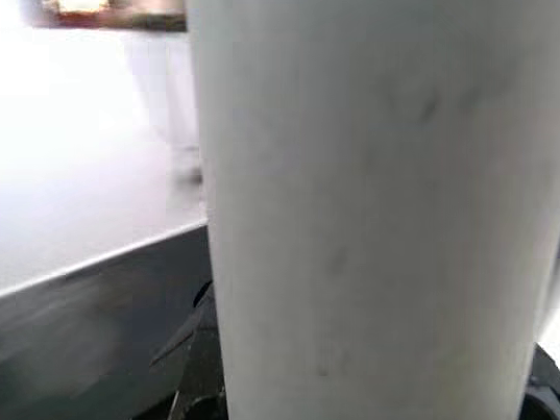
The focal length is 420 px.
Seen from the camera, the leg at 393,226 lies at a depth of 4.4 centimeters.
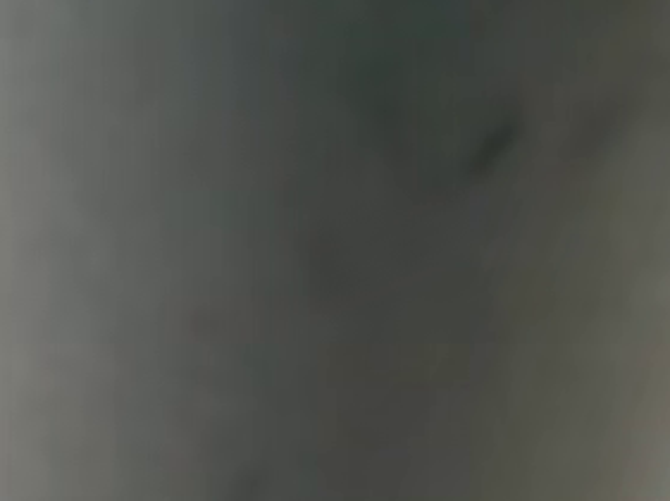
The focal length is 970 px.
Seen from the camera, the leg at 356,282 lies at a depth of 4.3 centimeters.
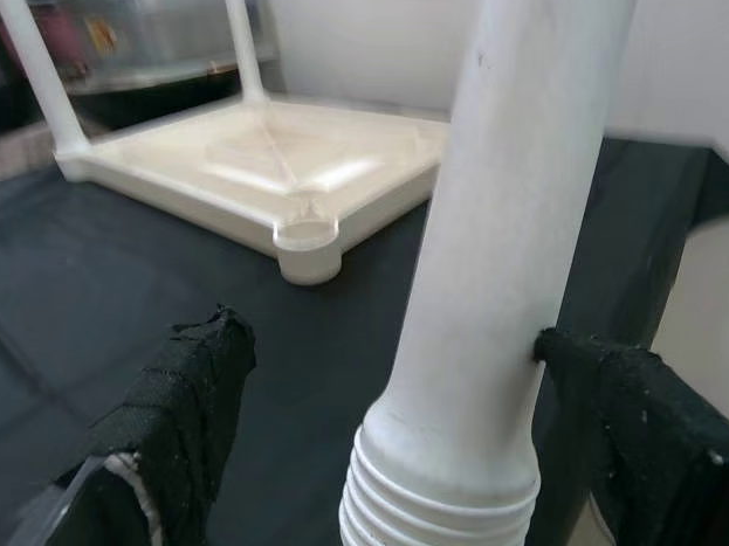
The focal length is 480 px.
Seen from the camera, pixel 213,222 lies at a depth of 51.8 centimeters.
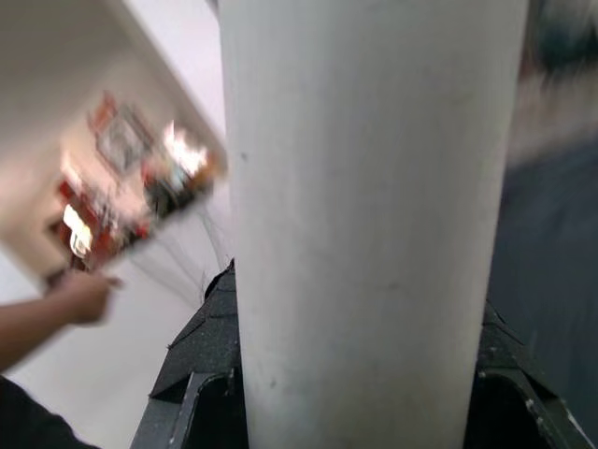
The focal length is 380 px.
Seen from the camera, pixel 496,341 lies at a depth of 6.7 centimeters.
